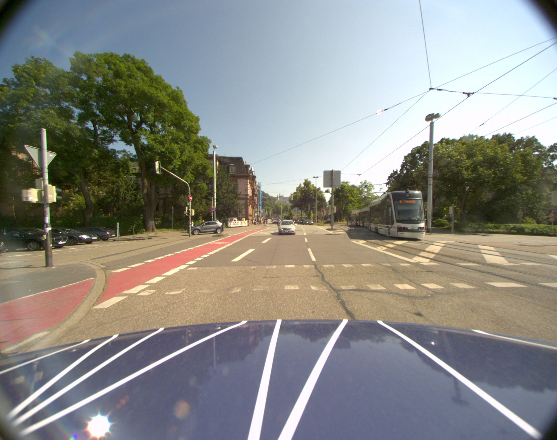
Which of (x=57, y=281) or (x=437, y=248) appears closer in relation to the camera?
(x=57, y=281)

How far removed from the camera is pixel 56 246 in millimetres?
12899

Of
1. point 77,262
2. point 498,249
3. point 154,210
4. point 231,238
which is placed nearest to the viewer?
point 77,262

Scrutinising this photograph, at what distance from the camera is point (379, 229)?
59.4 feet

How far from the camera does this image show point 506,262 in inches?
290

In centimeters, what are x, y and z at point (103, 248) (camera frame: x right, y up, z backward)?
(-1184, -180, -1318)

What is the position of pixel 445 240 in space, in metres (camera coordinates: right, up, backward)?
(13.40, -1.47, -15.76)

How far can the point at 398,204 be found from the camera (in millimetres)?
13783

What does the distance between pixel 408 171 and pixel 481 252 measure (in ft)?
140

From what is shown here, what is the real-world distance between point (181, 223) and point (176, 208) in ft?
8.19

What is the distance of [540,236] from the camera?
26515 mm

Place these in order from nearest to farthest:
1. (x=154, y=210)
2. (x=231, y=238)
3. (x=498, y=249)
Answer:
(x=498, y=249)
(x=231, y=238)
(x=154, y=210)

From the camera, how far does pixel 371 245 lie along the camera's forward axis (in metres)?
12.5

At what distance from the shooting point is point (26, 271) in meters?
6.83

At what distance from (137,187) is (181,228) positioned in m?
16.7

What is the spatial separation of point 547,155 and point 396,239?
4968 centimetres

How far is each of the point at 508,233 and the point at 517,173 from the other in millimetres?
7938

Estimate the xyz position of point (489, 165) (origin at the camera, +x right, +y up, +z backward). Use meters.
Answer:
(27.10, 7.37, -25.25)

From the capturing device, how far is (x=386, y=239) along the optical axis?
1648 centimetres

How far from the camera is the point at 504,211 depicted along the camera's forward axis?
35.0 meters

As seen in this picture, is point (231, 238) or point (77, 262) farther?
point (231, 238)

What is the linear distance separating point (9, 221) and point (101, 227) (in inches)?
352

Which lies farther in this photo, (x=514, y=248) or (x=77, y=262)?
(x=514, y=248)
